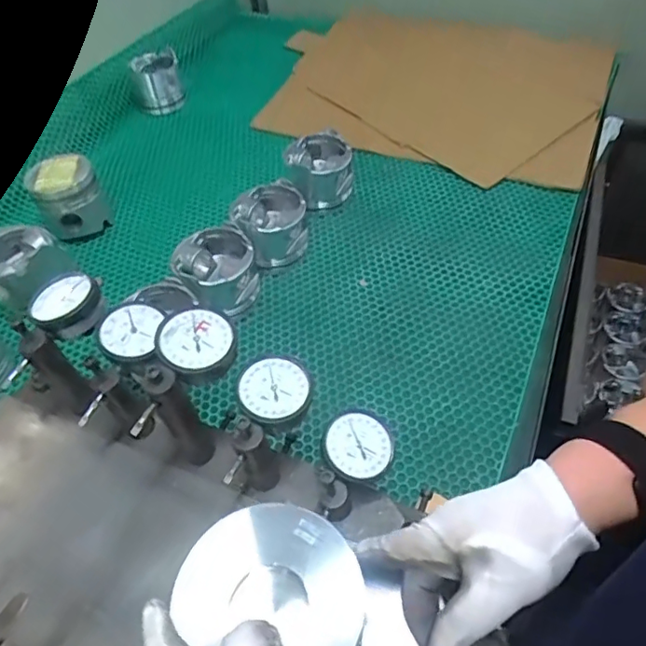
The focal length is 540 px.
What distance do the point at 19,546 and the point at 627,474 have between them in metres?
0.421

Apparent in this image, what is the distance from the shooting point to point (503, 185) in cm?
97.4

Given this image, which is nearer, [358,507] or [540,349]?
[358,507]

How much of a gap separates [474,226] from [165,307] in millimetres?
510

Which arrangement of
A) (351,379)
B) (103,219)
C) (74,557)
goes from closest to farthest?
(74,557), (351,379), (103,219)

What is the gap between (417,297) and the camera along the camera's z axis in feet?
2.445

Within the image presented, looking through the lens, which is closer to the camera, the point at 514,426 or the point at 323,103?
the point at 514,426

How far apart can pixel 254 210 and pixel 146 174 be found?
0.361 meters

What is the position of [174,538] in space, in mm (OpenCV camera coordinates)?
(-111, 161, 403)

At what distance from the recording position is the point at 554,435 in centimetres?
78.0

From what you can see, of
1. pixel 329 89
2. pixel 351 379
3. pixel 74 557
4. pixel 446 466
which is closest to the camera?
pixel 74 557

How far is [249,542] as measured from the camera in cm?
29.7

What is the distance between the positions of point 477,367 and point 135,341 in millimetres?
415

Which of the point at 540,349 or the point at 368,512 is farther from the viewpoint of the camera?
the point at 540,349

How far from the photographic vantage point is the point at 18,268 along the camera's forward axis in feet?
2.292

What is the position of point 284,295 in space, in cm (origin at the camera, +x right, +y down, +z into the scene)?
(-5.3, -3.8, 75.0)

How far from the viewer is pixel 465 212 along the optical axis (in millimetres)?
909

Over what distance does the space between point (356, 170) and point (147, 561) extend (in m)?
0.739

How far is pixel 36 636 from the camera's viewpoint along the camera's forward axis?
0.367 metres

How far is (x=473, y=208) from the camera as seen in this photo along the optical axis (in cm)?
91.1

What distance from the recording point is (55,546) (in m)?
0.405

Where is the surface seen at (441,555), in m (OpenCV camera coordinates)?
(0.069, 0.135, 0.313)

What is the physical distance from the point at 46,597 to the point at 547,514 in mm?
342
